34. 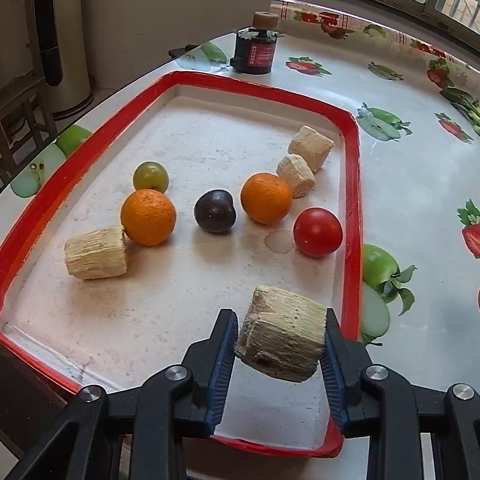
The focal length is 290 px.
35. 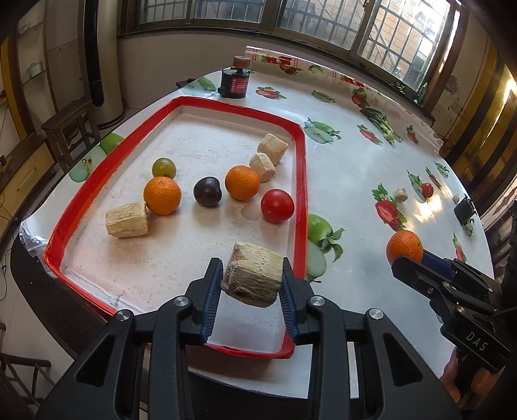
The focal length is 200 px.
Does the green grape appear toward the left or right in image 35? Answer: Left.
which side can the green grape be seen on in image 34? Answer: Left.
